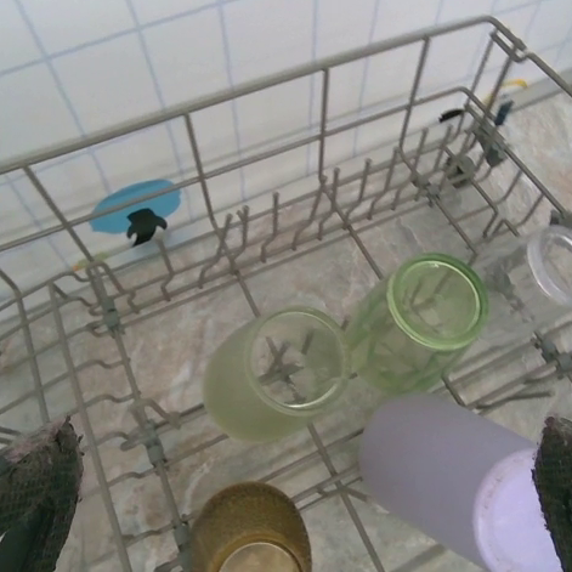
[request] what side of the lilac cup @ x=449, y=473 is the gripper on, horizontally speaking, in this image?
[reply] left
[request] Which 3D move takes the amber cup @ x=249, y=530 to the lilac cup @ x=449, y=473, stated as camera left/right, up/down and forward/back distances? Give it in inches.
[reply] right by 3.9, up by 1.2, back by 0.3
